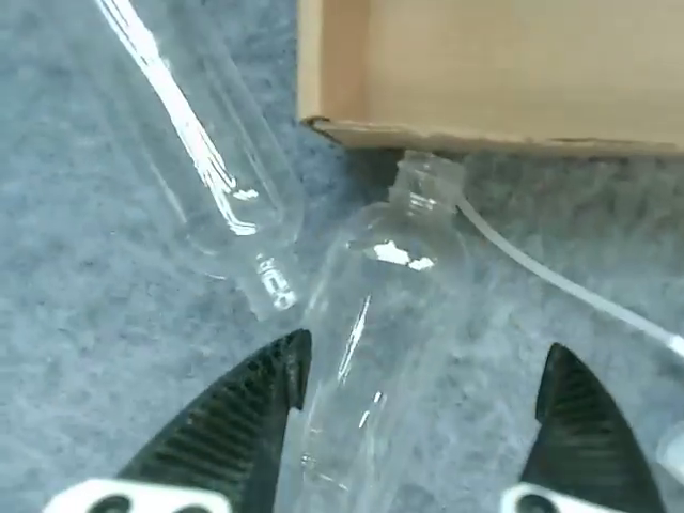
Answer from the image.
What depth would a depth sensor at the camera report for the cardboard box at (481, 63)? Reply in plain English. Roughly 0.140 meters from the viewpoint.
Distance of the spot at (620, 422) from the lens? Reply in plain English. I'd estimate 0.090 meters.
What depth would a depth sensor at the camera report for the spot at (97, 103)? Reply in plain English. Maybe 0.173 meters.
